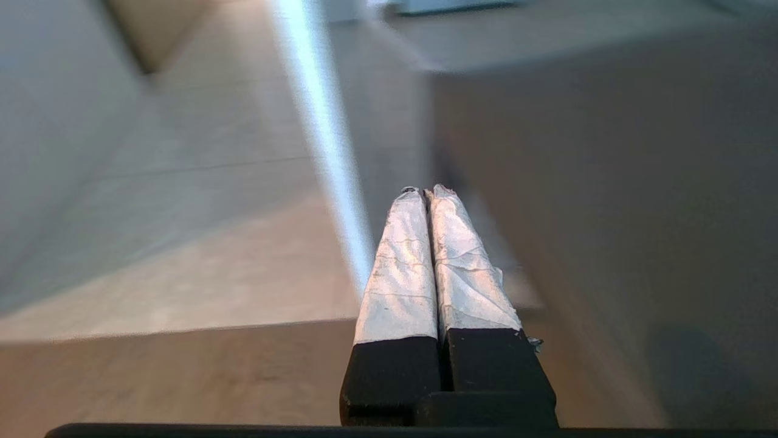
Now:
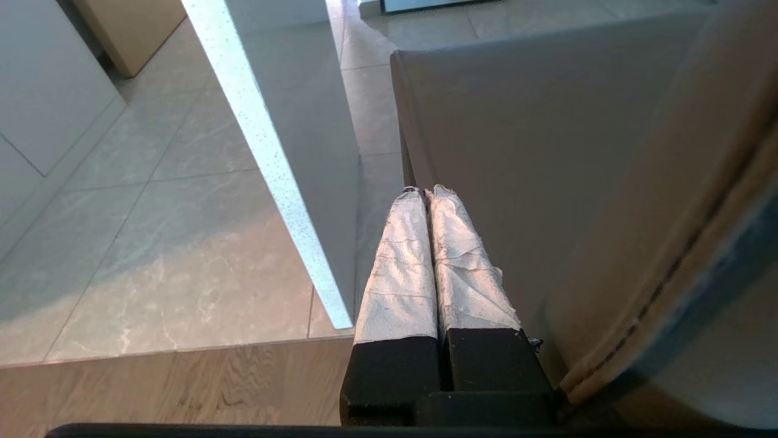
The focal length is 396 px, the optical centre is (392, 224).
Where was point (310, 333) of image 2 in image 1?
[341, 314]
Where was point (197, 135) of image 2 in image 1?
[221, 127]
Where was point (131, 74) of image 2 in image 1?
[155, 69]
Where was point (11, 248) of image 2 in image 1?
[44, 231]
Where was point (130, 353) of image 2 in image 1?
[164, 331]
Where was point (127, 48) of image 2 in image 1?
[151, 44]
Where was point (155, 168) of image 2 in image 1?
[182, 158]
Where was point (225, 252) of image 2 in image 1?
[254, 238]
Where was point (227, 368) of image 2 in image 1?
[260, 346]
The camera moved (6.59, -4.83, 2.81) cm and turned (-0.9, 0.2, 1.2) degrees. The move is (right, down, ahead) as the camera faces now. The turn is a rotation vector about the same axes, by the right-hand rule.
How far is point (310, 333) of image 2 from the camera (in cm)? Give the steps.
Same point in image 1: (341, 314)
Lens distortion: small
Without the rotation = (341, 314) rotated by (0.9, -0.2, -1.2) degrees = (342, 309)
Parallax in x = 342 - 310 = 32 px
Pixels from centre = 342 - 392 = -50 px
Depth = (focal length * move right - pixels from centre * move ahead) / parallax = (396 * 6.59 - (-50) * 2.81) / 32 = (2609.64 - (-140.5)) / 32 = 2750.14 / 32 = 85.9 cm
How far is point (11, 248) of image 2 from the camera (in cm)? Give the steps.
Same point in image 1: (44, 231)
Lens distortion: small
Without the rotation = (44, 231) rotated by (0.9, -0.2, -1.2) degrees = (42, 232)
Parallax in x = 42 - 11 = 31 px
Pixels from centre = 42 - 392 = -350 px
Depth = (focal length * move right - pixels from centre * move ahead) / parallax = (396 * 6.59 - (-350) * 2.81) / 31 = (2609.64 - (-983.5)) / 31 = 3593.14 / 31 = 115.9 cm
